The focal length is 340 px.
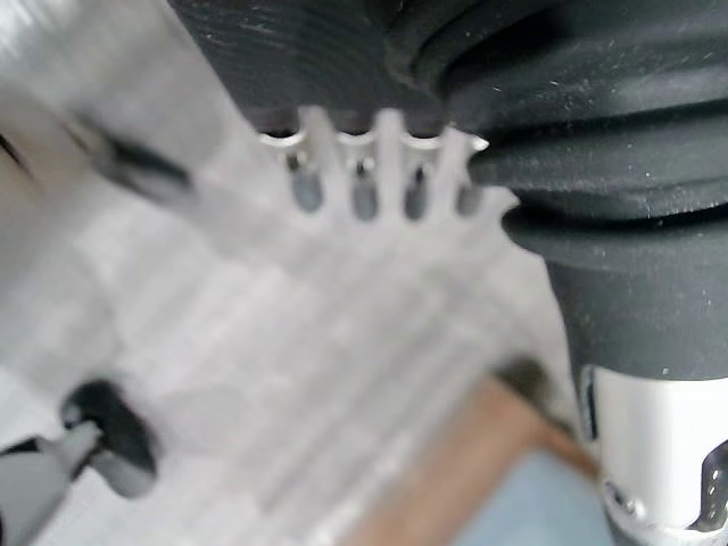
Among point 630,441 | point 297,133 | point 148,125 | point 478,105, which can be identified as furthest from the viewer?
point 148,125

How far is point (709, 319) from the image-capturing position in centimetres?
6.7

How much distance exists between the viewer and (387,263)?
609 millimetres

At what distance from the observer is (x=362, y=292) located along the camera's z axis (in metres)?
0.606

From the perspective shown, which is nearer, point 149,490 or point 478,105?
point 478,105

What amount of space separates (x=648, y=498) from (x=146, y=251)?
1.877 ft

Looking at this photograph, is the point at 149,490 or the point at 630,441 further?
the point at 149,490

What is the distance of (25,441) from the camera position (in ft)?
1.318

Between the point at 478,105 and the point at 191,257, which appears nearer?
the point at 478,105

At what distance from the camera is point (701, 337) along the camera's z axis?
6.9 cm

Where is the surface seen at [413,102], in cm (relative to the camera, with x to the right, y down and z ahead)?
(1.1, -5.1, 9.7)

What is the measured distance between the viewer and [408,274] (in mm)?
628

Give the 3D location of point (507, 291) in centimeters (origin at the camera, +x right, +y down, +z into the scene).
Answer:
(28.0, 1.7, 71.9)

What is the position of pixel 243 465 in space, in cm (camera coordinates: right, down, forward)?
(-22.9, 32.2, 61.1)

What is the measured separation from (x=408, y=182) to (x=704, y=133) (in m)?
0.119

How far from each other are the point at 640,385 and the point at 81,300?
24.37 inches

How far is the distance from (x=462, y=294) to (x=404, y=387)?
21.8 centimetres

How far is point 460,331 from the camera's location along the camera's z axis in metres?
0.700

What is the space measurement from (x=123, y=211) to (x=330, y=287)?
1.013ft

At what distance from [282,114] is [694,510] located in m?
0.164

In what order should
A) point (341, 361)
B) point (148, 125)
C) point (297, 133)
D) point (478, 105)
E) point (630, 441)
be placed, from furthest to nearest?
1. point (341, 361)
2. point (148, 125)
3. point (297, 133)
4. point (630, 441)
5. point (478, 105)

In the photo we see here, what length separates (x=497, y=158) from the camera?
0.226ft

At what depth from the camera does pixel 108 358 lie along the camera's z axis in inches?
20.15
